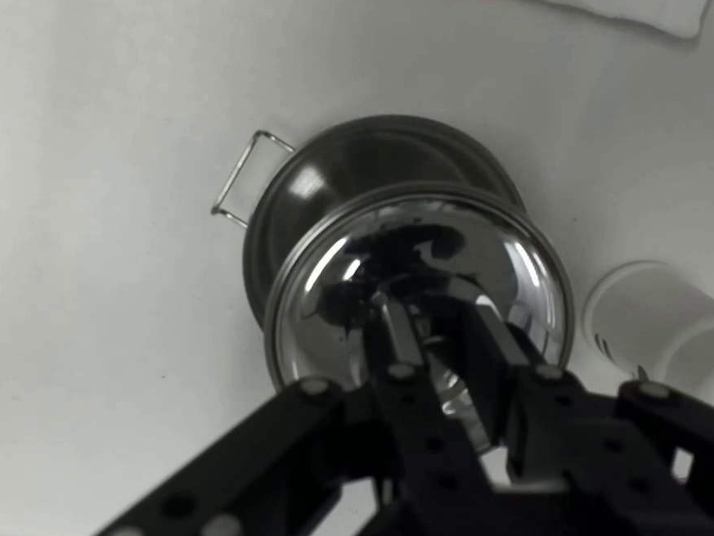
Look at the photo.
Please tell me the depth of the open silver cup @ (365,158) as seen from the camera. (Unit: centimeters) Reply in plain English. From where the picture was taken, the open silver cup @ (365,158) is about 21.1 centimetres away.
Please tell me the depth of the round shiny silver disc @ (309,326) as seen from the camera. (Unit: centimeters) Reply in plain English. From where the picture was taken, the round shiny silver disc @ (309,326) is about 17.7 centimetres away.
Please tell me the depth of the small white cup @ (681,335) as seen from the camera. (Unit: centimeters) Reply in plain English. From where the picture was taken, the small white cup @ (681,335) is about 20.6 centimetres away.
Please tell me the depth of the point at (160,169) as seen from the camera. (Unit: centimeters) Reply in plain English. From where the picture was taken, the point at (160,169) is about 22.5 centimetres away.
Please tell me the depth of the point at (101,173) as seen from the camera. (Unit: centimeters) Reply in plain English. From where the picture was taken, the point at (101,173) is about 22.3 centimetres away.
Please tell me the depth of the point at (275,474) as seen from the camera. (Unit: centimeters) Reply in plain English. From where the picture was taken, the point at (275,474) is about 9.9 centimetres away.
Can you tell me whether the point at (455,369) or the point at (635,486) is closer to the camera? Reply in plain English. In this photo, of the point at (455,369) and the point at (635,486), the one closer to the camera is the point at (635,486).
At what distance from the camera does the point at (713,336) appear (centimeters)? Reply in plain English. Relative to the camera, the point at (713,336) sits at a depth of 20.0 centimetres.
